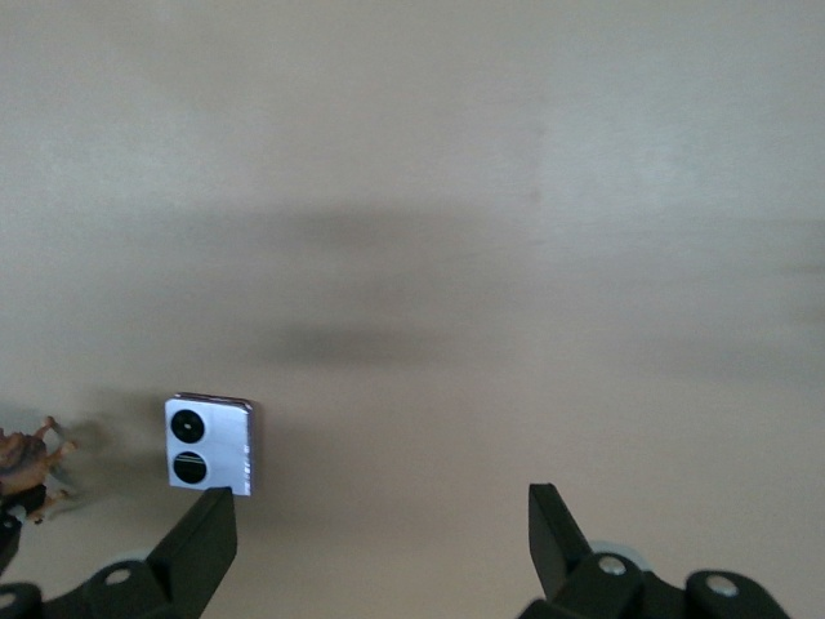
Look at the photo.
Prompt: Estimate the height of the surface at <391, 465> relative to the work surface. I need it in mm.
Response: 0 mm

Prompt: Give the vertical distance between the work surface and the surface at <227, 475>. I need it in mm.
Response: 15 mm

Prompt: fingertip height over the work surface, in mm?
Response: 238 mm

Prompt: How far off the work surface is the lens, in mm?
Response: 383 mm

